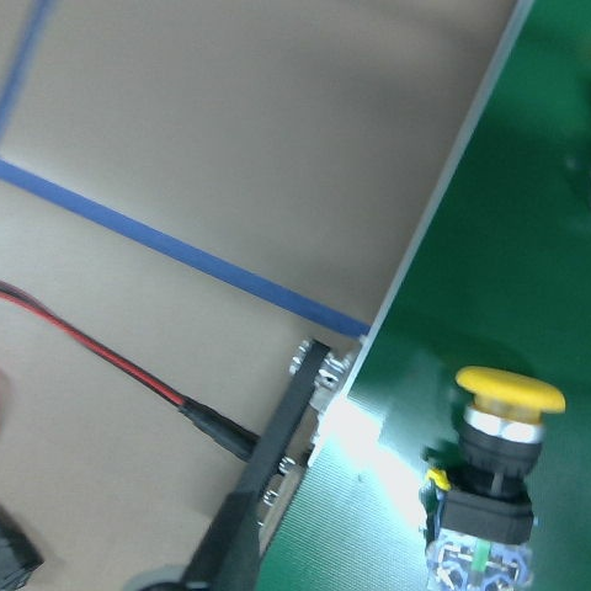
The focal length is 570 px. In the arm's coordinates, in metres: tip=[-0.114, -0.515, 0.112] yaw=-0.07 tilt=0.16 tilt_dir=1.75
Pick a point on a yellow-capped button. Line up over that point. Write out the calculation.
Yellow-capped button: at (515, 397)
Spot straight below the gripper: (422, 450)
Error right in the image ≈ 0.034 m
Error up in the image ≈ 0.022 m
Image right, in the arm's axes = (cos(yaw), sin(yaw)) = (cos(-0.07), sin(-0.07)) = (0.998, -0.070)
Image up, in the arm's axes = (-sin(yaw), cos(yaw)) = (0.070, 0.998)
Move = error right * image right + error up * image up = 0.034 * (0.998, -0.070) + 0.022 * (0.070, 0.998) = (0.035, 0.020) m
Target = tip + move = (-0.114, -0.515) + (0.035, 0.020) = (-0.079, -0.495) m
Distance to move = sqrt(0.035^2 + 0.020^2) = 0.040 m
Lined up before the move (within 0.02 m)? 0.040 >= 0.02, so no
